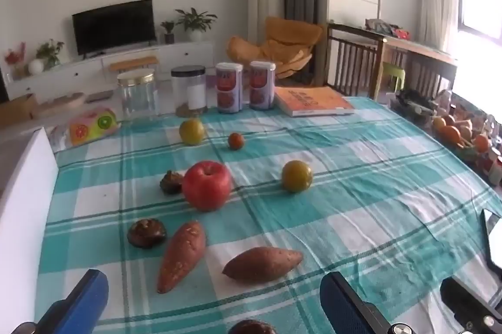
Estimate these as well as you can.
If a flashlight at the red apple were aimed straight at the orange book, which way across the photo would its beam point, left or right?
right
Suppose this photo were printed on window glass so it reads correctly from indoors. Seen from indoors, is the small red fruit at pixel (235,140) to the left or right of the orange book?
left
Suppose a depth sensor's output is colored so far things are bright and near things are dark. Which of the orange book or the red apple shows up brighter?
the orange book
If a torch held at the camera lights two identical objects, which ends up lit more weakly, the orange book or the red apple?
the orange book
